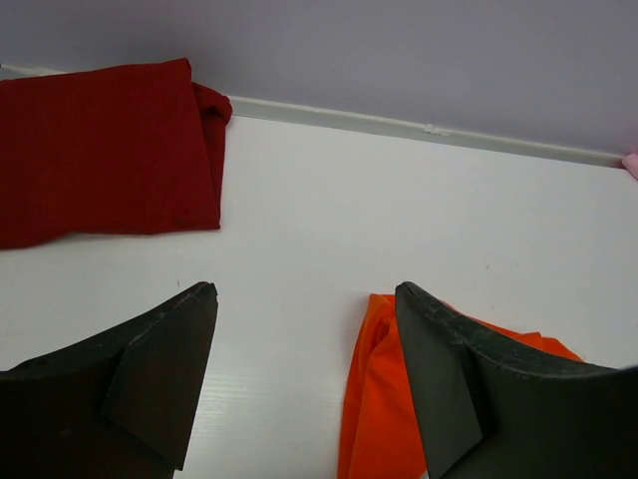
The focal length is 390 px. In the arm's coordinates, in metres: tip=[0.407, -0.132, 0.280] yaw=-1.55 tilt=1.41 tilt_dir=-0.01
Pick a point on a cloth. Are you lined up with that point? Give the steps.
Cloth: pixel (112, 150)
Going straight down, the gripper lands at: (266, 395)
Error right in the image ~ -0.186 m
Error up in the image ~ 0.243 m
Image right, in the arm's axes = (cos(yaw), sin(yaw)) = (cos(-1.55), sin(-1.55)) = (0.021, -1.000)
Image up, in the arm's axes = (-sin(yaw), cos(yaw)) = (1.000, 0.021)
Move = error right * image right + error up * image up = -0.186 * (0.021, -1.000) + 0.243 * (1.000, 0.021) = (0.239, 0.191) m
New position = tip + move = (0.407, -0.132) + (0.239, 0.191) = (0.646, 0.059) m
Distance to move = sqrt(0.239**2 + 0.191**2) = 0.306 m
Lined up (within 0.02 m)? 0.306 >= 0.02, so no
